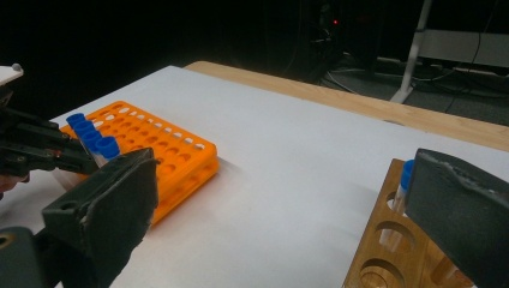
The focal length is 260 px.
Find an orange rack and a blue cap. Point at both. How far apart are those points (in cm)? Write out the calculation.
Orange rack: pixel (184, 153), depth ≈ 31.1 cm
Blue cap: pixel (107, 145), depth ≈ 22.1 cm
Gap in the image plane ≈ 4.3 cm
Depth gap = 31.1 - 22.1 = 9.0 cm
Distance = √(gap in the image plane² + depth gap²) = √(4.3² + 9.0²) = 10.0 cm
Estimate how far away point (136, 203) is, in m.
0.074
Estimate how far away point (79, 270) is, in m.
0.058
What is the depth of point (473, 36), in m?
1.294
